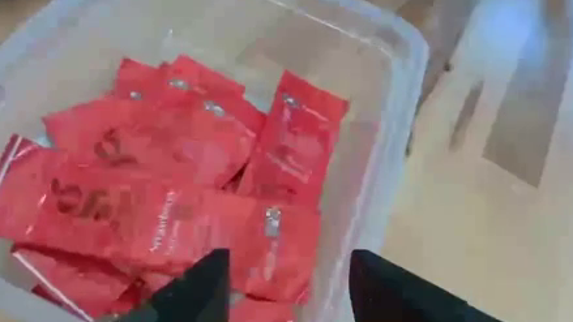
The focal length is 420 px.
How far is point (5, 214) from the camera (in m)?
0.20
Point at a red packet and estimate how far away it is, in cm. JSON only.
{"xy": [285, 174], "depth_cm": 25.9}
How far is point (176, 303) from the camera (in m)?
0.07
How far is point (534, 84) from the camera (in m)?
0.37
